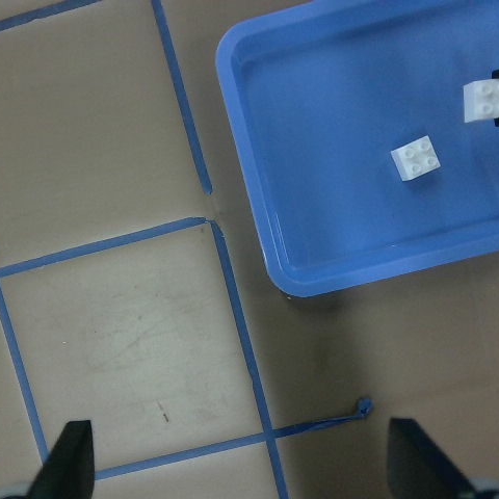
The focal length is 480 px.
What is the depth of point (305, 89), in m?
0.48
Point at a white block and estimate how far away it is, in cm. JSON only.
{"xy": [416, 160], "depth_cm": 46.3}
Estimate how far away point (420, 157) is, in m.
0.46
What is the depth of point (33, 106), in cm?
49.7
